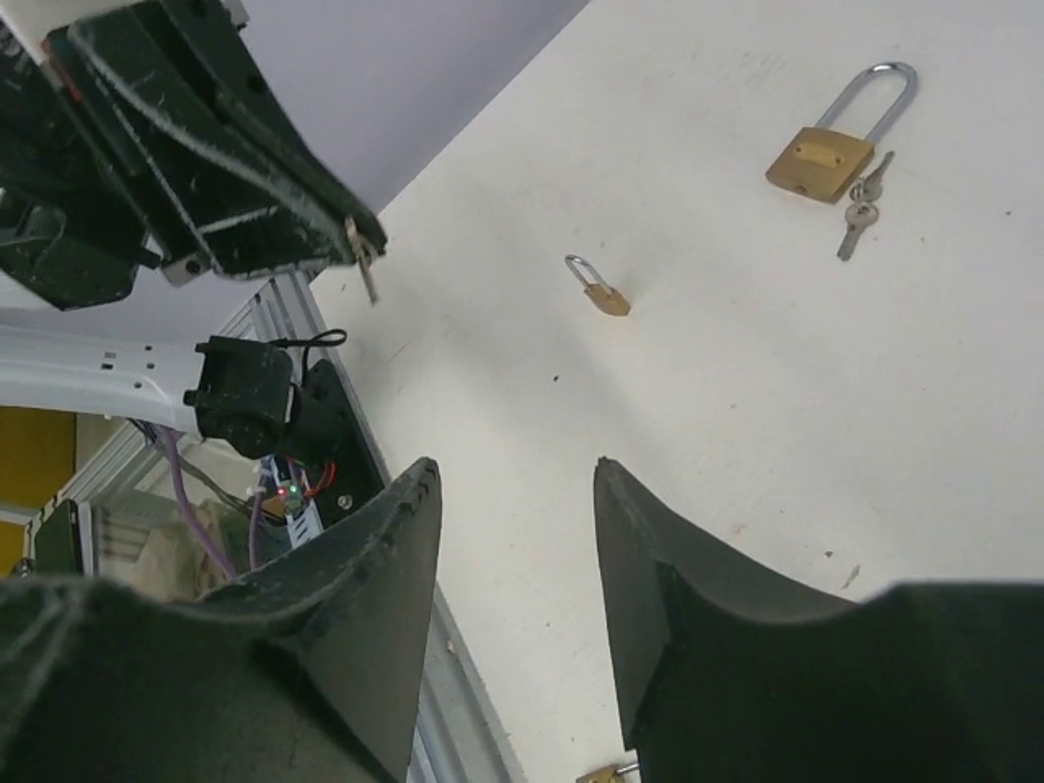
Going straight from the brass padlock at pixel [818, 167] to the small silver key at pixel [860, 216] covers 5 centimetres.
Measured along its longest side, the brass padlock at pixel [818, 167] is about 12 centimetres.
